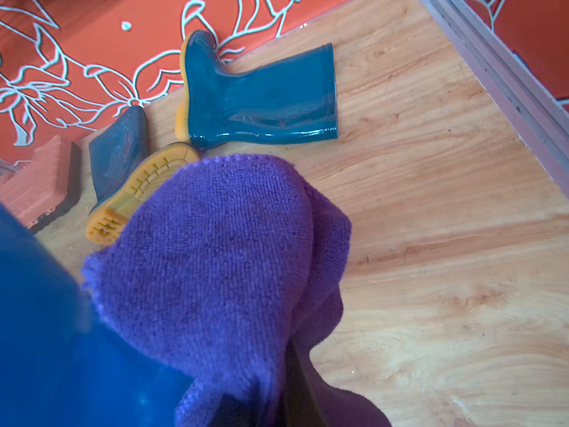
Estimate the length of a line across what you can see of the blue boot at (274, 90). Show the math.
Actual size ≈ 25.5 cm
Edges: (184, 90), (335, 90)
Size in pixels = 335 − 184 = 151 px
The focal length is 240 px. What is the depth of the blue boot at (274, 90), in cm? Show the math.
Distance = focal length × actual size / size in pixels = 240 × 25.5 / 151 = 40.5 cm
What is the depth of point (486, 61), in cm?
32.2
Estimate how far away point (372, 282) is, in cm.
26.8
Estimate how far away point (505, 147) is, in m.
0.268
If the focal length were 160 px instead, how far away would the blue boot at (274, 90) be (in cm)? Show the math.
Distance = focal length × actual size / size in pixels = 160 × 25.5 / 151 = 27.0 cm
